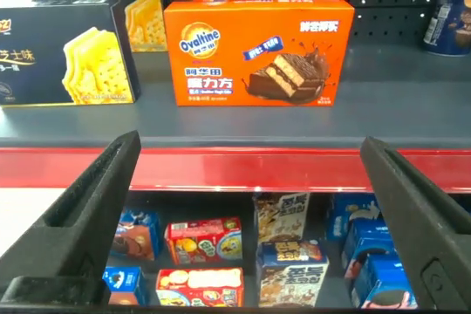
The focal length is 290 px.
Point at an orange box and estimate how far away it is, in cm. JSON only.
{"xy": [257, 51], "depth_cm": 27.9}
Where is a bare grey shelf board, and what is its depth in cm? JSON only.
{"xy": [420, 99], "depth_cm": 33.0}
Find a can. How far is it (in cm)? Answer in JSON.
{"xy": [460, 16], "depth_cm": 40.3}
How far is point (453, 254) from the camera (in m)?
0.072
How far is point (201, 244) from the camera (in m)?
0.574
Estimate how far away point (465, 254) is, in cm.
7.0
